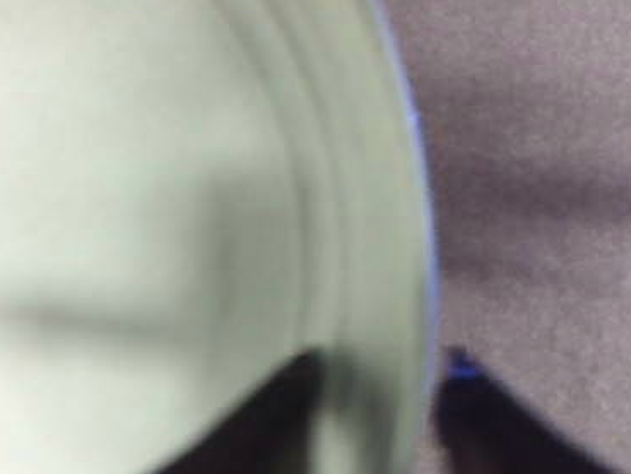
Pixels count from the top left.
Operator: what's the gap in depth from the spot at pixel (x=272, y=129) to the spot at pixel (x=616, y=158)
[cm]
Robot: 5.5 cm.
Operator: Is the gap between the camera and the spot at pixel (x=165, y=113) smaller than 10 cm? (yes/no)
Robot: No.
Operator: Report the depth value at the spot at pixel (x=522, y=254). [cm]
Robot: 23.6 cm.
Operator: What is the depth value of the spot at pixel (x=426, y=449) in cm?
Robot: 26.4 cm.
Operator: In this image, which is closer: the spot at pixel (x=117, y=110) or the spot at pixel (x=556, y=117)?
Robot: The spot at pixel (x=117, y=110).
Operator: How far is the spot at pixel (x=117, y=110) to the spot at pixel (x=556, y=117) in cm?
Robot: 12.4 cm.
